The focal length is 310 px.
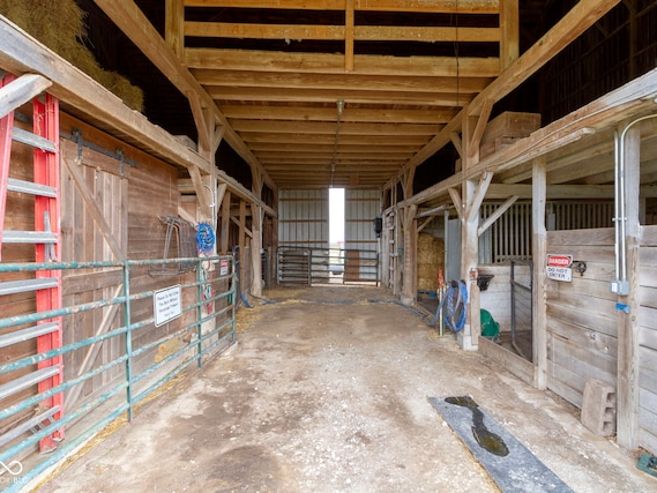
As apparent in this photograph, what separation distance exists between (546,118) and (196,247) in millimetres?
7609

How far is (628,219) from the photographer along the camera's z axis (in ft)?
6.87

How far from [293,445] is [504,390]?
2.05m

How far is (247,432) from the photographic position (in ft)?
7.57

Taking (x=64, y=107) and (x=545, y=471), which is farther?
(x=64, y=107)

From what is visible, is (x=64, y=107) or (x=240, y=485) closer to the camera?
(x=240, y=485)

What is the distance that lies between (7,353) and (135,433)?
0.94 meters

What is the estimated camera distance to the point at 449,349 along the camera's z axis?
13.5 ft

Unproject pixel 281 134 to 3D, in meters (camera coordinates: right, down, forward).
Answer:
(-0.89, -2.14, 6.06)

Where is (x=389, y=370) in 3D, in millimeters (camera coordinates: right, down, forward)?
(680, 1360, 3425)

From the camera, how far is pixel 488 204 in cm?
506

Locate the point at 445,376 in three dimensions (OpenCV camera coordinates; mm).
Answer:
(1224, 1364, 3222)

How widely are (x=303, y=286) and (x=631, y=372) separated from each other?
29.5 ft

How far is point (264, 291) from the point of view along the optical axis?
9.27 metres

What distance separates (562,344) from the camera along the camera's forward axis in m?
2.77

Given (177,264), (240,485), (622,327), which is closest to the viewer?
(240,485)

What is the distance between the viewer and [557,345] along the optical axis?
284cm

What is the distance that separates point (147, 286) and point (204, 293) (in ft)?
2.34

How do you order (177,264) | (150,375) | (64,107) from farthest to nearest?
(177,264) > (150,375) > (64,107)

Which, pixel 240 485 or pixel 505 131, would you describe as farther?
pixel 505 131

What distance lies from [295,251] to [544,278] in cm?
921

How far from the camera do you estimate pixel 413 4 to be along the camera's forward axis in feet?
10.8

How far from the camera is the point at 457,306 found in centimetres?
422
